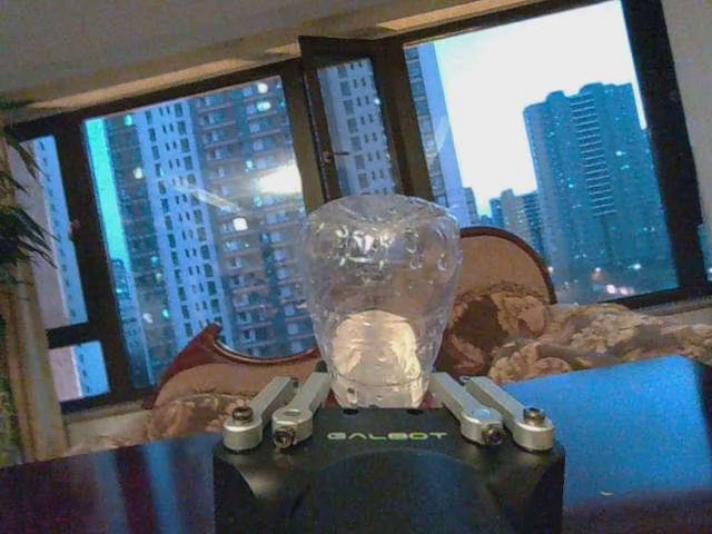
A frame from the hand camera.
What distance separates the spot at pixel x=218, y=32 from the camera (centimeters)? Approx. 203.6 cm.
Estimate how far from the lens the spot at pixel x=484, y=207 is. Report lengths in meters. Approx. 2.413 m.
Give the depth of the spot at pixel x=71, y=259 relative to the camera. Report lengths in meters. Approx. 2.555 m.
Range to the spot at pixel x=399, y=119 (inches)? Approx. 94.6 in.
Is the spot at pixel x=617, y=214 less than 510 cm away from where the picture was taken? Yes.
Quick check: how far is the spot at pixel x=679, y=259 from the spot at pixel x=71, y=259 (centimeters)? Approx. 344.1 cm.
